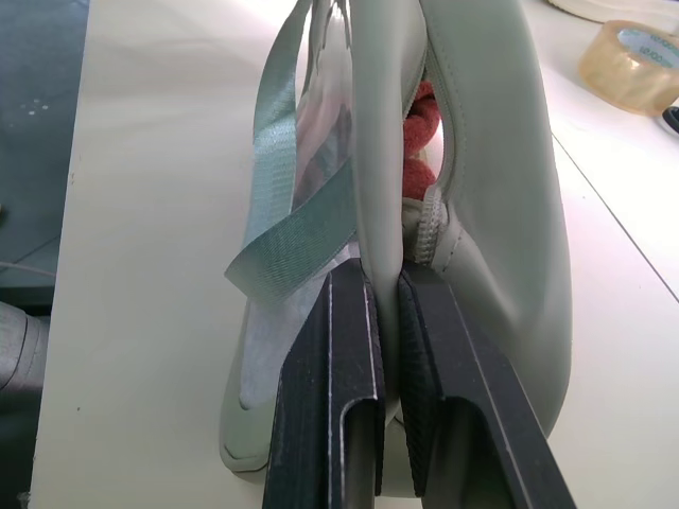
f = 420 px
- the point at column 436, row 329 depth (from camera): 6 cm.
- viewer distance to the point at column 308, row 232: 12 cm.
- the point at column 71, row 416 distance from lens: 17 cm.
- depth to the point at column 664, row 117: 43 cm.
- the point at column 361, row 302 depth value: 7 cm.
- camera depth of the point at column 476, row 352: 6 cm.
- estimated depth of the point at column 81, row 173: 25 cm.
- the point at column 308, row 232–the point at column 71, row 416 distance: 13 cm.
